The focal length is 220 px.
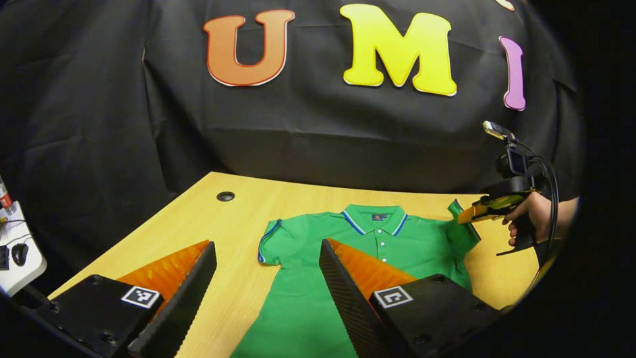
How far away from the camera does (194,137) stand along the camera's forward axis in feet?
2.124

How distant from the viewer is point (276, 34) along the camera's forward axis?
49.3 centimetres

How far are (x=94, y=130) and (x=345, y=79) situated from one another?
79.6 centimetres

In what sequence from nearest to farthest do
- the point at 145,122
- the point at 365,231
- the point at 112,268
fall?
the point at 112,268 < the point at 365,231 < the point at 145,122

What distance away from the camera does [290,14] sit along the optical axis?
1.511 ft

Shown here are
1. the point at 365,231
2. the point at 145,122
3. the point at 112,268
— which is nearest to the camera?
the point at 112,268

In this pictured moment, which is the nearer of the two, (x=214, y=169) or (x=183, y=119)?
(x=183, y=119)

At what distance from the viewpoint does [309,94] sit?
0.563 metres

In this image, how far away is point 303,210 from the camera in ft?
1.787

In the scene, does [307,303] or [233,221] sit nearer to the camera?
[307,303]

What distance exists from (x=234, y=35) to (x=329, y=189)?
62.9cm

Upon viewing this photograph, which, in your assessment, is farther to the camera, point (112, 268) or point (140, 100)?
point (140, 100)

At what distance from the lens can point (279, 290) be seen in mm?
307

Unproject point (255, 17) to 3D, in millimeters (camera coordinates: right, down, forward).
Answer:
(-160, -563, 467)

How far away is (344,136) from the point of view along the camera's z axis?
1.970 feet

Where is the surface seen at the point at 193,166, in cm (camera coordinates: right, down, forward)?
(-45.8, -4.7, 70.5)

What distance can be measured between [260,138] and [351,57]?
38.6cm

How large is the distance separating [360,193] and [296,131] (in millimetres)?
280

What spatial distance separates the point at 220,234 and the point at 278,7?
2.442 feet

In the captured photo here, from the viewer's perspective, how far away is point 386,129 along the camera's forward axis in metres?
0.578

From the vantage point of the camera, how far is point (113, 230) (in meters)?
0.506

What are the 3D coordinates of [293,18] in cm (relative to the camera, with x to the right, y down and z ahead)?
(-4.3, -53.1, 46.6)

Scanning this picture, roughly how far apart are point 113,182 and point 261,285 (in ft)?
2.115
